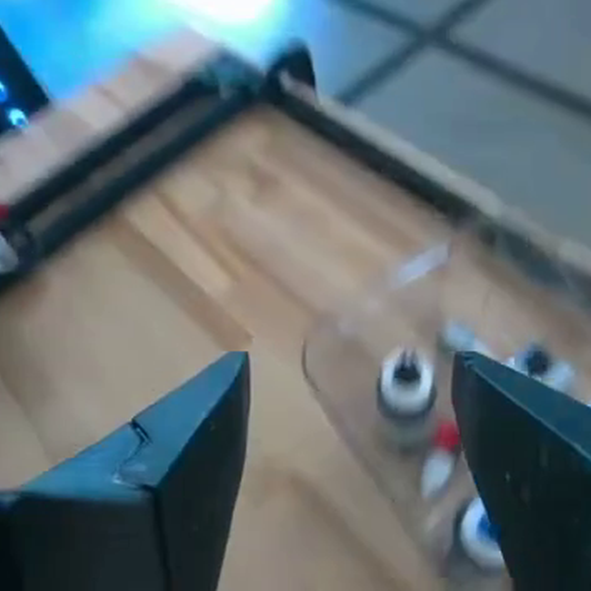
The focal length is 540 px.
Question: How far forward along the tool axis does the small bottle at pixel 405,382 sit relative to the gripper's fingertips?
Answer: roughly 16.1 cm

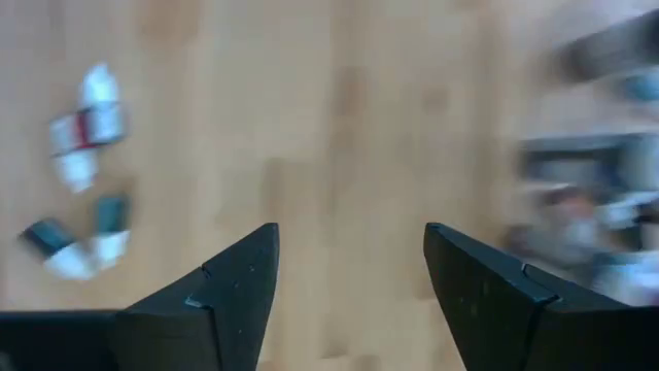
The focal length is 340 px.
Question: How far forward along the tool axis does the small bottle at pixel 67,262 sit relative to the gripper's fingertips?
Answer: roughly 9.1 cm

